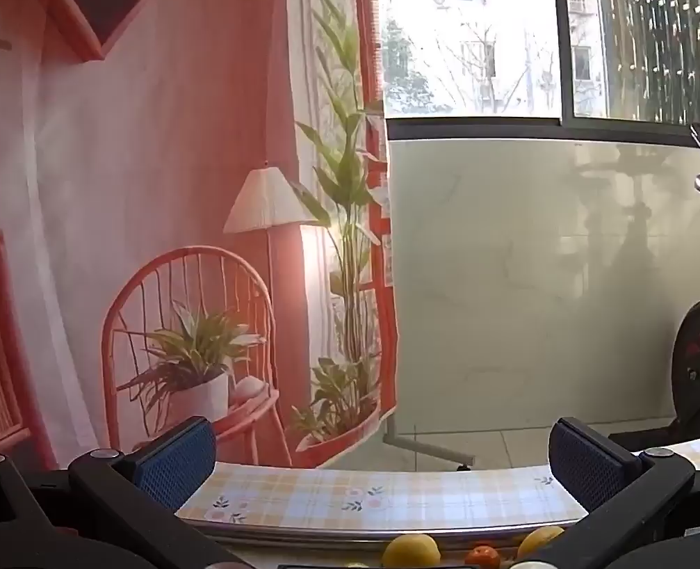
**Question:** Can you estimate how far point x=105, y=140 is from point x=448, y=402 in m?
**Answer:** 1.36

**Question:** Could you estimate how far point x=319, y=549 is from the camera in m?
**Answer:** 0.57

**Question:** Which is closer: point x=105, y=140, point x=228, y=380?
**Answer:** point x=105, y=140

